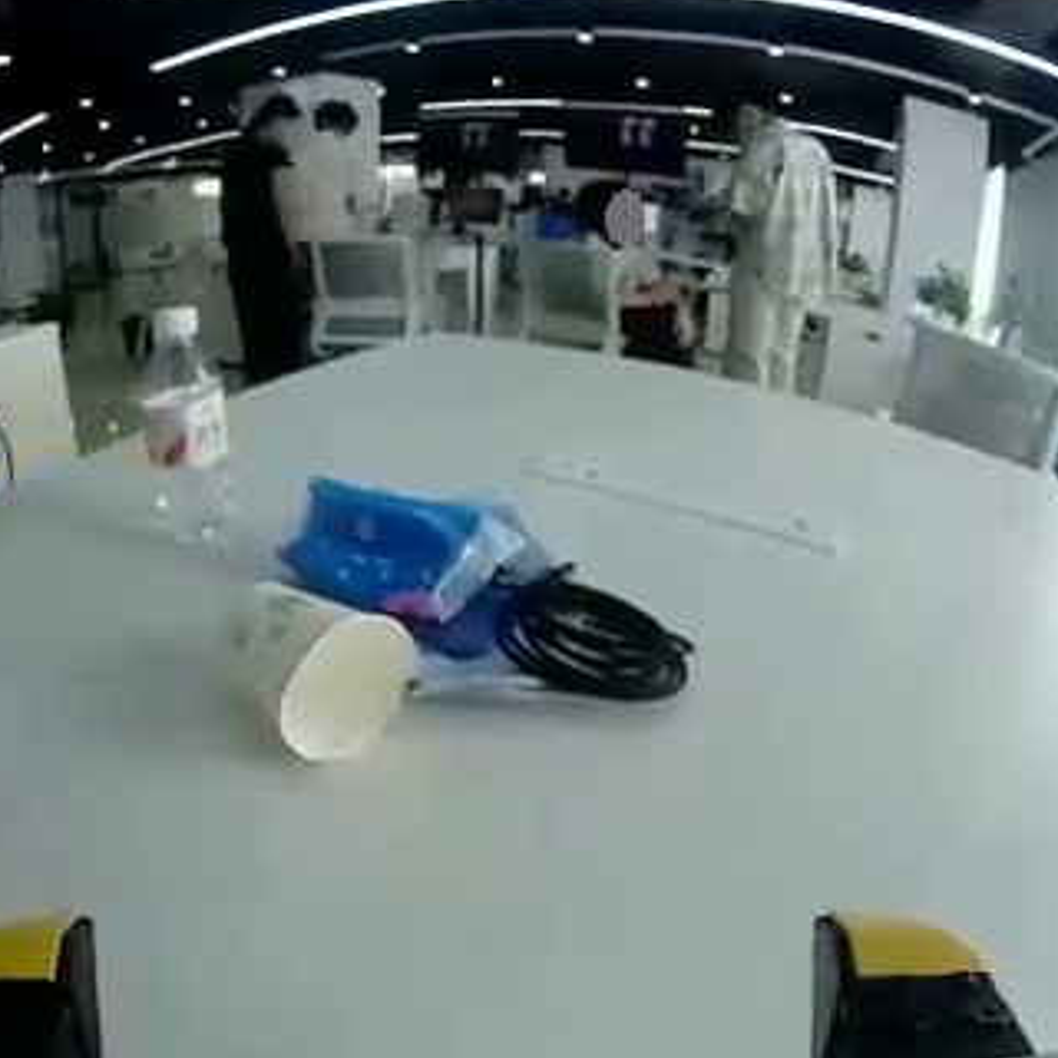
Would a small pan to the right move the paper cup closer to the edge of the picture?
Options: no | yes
yes

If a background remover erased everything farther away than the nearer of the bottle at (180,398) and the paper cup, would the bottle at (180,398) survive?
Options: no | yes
no

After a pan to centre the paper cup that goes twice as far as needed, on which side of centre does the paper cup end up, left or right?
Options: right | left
right

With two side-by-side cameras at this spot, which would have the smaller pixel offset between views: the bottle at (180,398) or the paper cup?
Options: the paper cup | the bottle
the bottle

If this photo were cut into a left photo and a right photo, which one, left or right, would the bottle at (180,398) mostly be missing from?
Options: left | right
right

